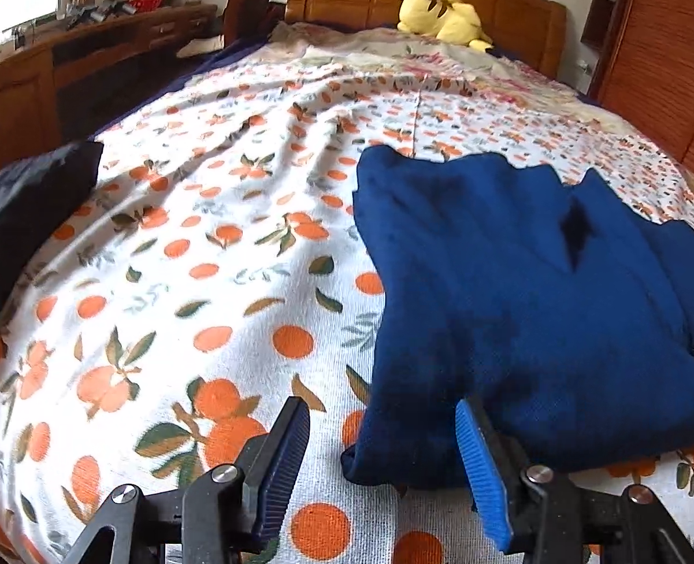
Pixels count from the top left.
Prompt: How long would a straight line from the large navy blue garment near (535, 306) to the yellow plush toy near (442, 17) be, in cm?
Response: 155.9

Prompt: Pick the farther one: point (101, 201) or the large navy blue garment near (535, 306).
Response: point (101, 201)

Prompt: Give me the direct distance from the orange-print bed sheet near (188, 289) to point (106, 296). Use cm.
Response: 5.7

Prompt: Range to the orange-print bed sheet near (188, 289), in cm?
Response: 18.6

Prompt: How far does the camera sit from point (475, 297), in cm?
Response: 15.7

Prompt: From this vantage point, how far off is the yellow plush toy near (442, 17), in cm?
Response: 116.7

